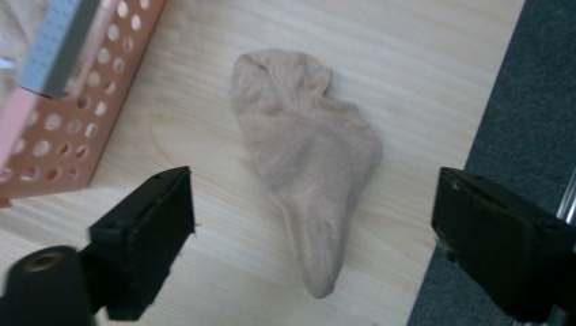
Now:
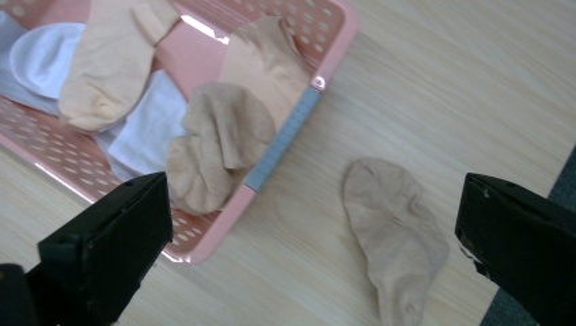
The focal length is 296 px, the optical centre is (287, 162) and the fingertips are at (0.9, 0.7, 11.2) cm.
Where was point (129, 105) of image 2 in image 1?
out of view
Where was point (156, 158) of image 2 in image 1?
out of view
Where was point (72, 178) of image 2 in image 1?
out of view
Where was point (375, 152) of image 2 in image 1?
[270, 44]
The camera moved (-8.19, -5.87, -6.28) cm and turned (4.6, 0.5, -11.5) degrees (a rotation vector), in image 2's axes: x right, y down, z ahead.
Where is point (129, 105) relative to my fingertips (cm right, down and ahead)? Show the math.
Same point in image 1: out of view, so can't triangulate
Estimated depth ~ 25.3 cm
Right of the camera = (x - centre x) * depth / focal length = (129 - 287) * 25.3 / 296 = -13.5 cm
Down from the camera = (y - centre y) * depth / focal length = (105 - 162) * 25.3 / 296 = -4.9 cm
From the fingertips = (right, down, depth) - fingertips = (-13.5, -4.9, 25.3) - (0.9, 0.7, 11.2) = (-14.4, -5.6, 14.1) cm
Between the fingers? no
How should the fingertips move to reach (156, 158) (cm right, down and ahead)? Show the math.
Same point in image 1: out of view, so can't triangulate
Estimated depth ~ 25.6 cm
Right of the camera = (x - centre x) * depth / focal length = (156 - 287) * 25.6 / 296 = -11.3 cm
Down from the camera = (y - centre y) * depth / focal length = (158 - 162) * 25.6 / 296 = -0.3 cm
From the fingertips = (right, down, depth) - fingertips = (-11.3, -0.3, 25.6) - (0.9, 0.7, 11.2) = (-12.2, -1.0, 14.4) cm
Between the fingers? no
